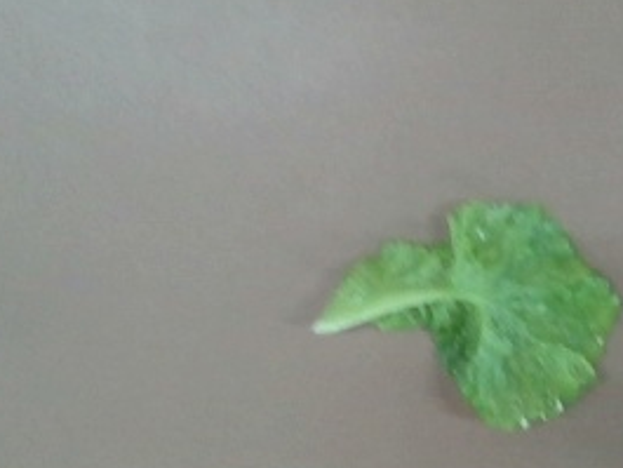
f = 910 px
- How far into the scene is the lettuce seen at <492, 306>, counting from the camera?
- about 51.5 cm
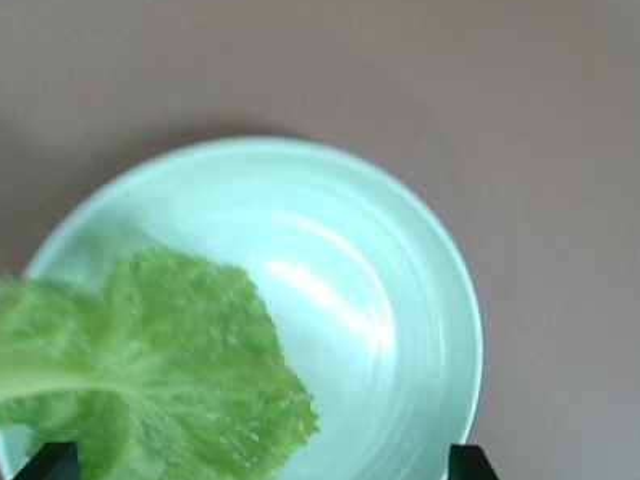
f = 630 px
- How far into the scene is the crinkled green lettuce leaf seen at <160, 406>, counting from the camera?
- about 24.0 cm
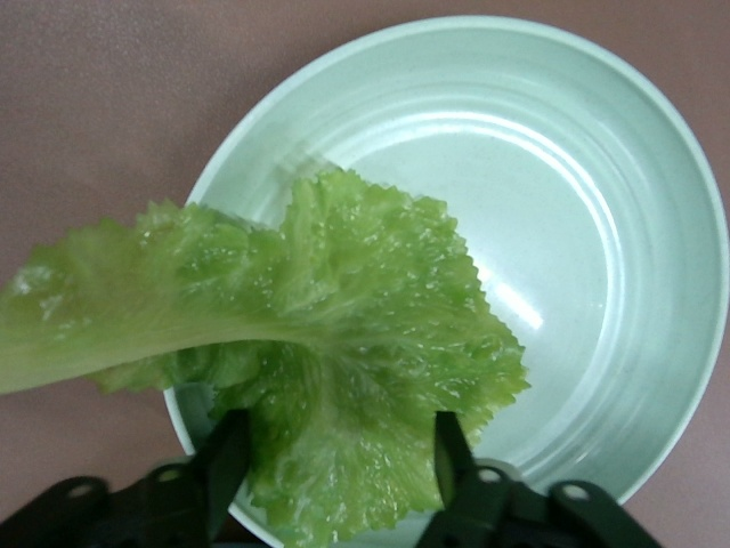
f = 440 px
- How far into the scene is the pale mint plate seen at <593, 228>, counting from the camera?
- about 16.4 cm
